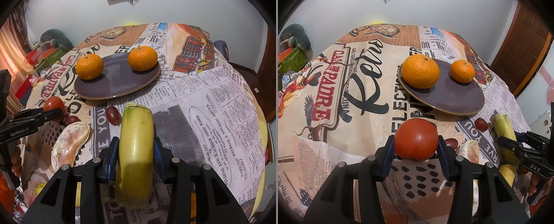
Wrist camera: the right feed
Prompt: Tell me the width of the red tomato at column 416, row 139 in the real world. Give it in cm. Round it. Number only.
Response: 4

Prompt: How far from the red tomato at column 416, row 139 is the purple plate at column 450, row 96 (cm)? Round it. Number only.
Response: 14

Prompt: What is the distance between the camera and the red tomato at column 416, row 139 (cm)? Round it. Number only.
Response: 9

